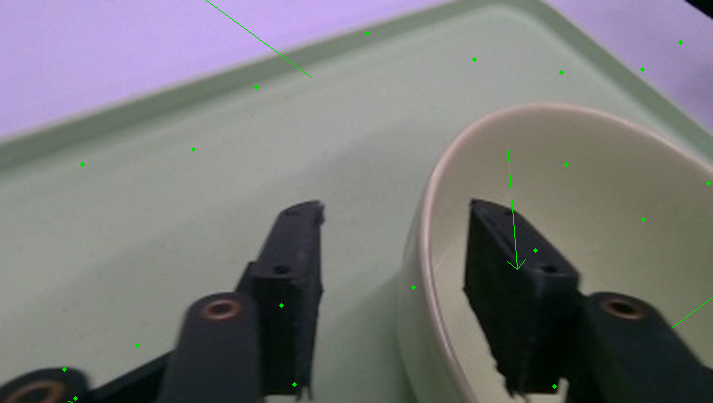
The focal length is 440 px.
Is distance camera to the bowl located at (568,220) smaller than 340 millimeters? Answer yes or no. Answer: yes
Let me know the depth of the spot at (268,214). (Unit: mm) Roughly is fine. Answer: 161 millimeters
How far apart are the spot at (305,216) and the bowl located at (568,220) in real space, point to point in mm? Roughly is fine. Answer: 107 millimeters
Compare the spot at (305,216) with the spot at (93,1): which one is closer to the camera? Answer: the spot at (305,216)
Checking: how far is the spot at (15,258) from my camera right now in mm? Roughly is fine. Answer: 128 millimeters
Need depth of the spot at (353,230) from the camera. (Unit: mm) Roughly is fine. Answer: 167 millimeters
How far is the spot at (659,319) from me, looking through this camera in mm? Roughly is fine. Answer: 65 millimeters
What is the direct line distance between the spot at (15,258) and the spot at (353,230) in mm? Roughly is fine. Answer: 108 millimeters
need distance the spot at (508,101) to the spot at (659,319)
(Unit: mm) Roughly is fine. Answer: 193 millimeters
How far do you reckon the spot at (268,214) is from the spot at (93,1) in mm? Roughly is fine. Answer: 136 millimeters
